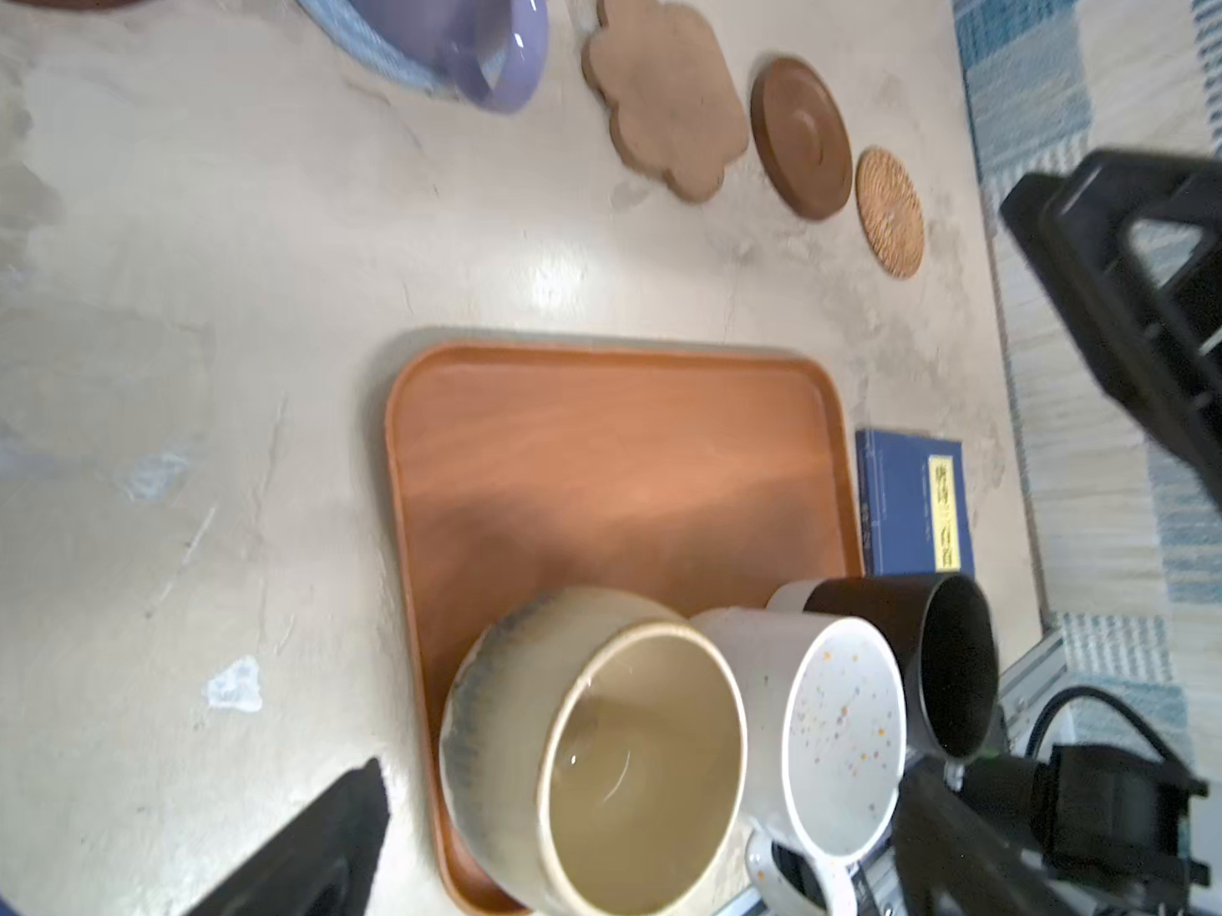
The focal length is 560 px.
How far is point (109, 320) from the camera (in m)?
0.178
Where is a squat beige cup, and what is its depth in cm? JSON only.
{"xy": [594, 732], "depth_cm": 24.4}
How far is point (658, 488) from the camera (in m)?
0.303
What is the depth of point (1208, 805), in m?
0.334
